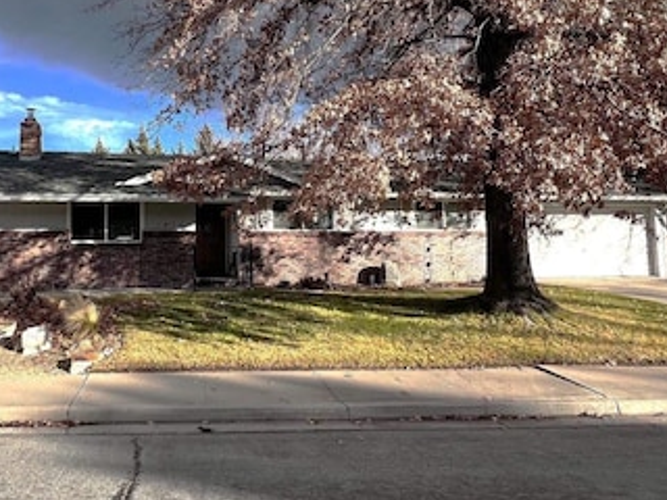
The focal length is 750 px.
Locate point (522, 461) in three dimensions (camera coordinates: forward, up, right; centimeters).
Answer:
(661, -172, 150)

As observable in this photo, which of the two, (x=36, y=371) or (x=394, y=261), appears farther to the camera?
(x=394, y=261)

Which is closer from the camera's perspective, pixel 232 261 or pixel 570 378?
pixel 570 378

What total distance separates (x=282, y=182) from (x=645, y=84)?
11318 millimetres

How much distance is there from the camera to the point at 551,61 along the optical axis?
366 inches

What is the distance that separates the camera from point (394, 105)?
30.2 ft

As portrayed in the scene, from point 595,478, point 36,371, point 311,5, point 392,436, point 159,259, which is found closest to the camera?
point 595,478

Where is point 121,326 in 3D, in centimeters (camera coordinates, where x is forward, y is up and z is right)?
(1174, -123, -341)

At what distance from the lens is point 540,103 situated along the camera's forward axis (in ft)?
30.4

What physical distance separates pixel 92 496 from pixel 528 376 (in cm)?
619

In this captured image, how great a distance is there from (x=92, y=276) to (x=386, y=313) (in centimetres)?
831

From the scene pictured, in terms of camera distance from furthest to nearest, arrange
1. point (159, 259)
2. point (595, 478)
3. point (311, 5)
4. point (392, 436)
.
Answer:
point (159, 259) > point (311, 5) > point (392, 436) > point (595, 478)

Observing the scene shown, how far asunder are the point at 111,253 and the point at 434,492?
14.2 m

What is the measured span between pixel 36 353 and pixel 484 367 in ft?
19.8

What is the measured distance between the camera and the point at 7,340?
10.4 meters

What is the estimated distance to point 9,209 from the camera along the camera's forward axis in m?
17.8

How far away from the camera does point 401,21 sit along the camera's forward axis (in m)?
11.4

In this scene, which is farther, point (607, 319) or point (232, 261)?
point (232, 261)

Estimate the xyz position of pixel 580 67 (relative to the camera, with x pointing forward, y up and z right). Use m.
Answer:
(9.16, 2.14, 2.80)

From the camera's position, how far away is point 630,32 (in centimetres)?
929

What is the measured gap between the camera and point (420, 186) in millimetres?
10372

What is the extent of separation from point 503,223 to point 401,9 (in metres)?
4.07

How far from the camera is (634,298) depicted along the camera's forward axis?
55.2 feet
